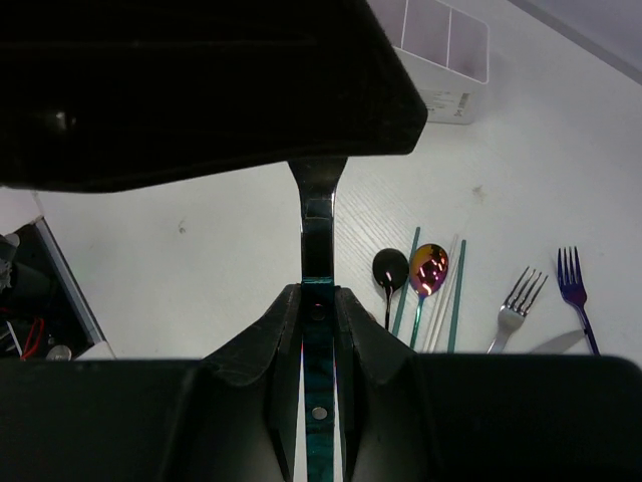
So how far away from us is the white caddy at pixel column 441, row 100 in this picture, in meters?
0.457 meters

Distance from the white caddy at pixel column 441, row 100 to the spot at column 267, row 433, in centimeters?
46.5 centimeters

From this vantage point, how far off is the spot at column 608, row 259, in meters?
0.408 meters

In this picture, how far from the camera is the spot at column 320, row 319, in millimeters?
135 millimeters

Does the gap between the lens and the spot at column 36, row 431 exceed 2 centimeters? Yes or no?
Yes

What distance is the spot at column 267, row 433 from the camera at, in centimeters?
6.2 centimeters

